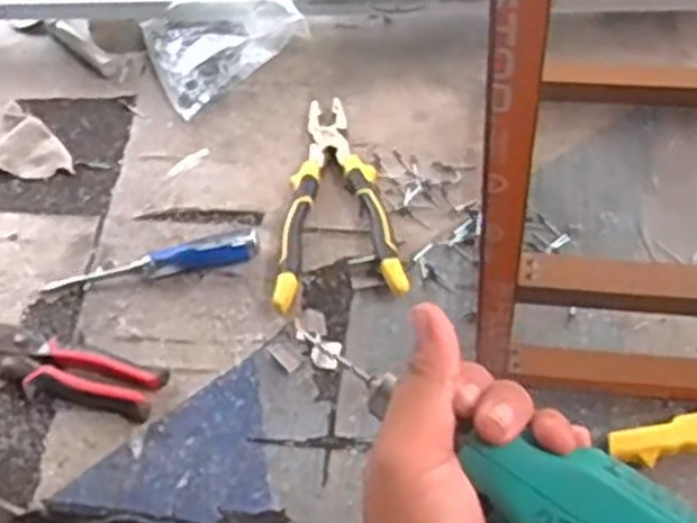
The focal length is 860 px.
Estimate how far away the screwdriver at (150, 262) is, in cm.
77.3
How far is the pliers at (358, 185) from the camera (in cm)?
80.8
